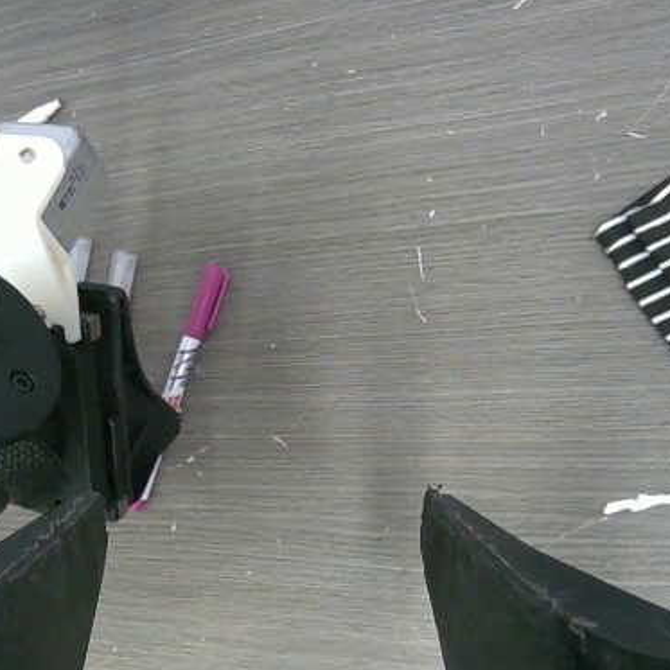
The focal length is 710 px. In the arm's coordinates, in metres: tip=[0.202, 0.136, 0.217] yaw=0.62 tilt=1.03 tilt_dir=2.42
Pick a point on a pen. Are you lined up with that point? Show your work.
Pen: pixel (214, 281)
Spot straight below the gripper: (413, 501)
Offset right in the image ≈ -0.100 m
Offset up in the image ≈ 0.116 m
Image right, in the arm's axes = (cos(yaw), sin(yaw)) = (cos(0.62), sin(0.62)) = (0.814, 0.581)
Image up, in the arm's axes = (-sin(yaw), cos(yaw)) = (-0.581, 0.814)
Move = offset right × image right + offset up × image up = -0.100 × (0.814, 0.581) + 0.116 × (-0.581, 0.814) = (-0.149, 0.036) m
New position = tip + move = (0.202, 0.136) + (-0.149, 0.036) = (0.053, 0.172) m
Length of the move = √((-0.149)² + 0.036²) = 0.153 m
Lined up (within 0.02 m)? 0.153 ≥ 0.02, so no
